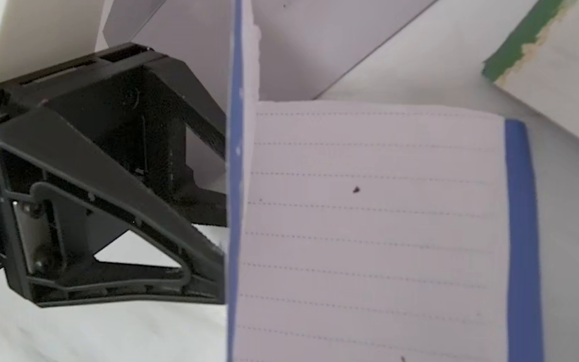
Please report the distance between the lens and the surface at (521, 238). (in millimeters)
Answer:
153 millimeters or so.
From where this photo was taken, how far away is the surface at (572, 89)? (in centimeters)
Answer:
The depth is 15.3 centimeters.
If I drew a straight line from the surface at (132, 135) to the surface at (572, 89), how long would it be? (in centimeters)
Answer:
Roughly 14.6 centimeters in a straight line.
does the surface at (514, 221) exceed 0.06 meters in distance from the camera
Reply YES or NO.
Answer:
YES
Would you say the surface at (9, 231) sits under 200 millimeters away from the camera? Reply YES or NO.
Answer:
YES
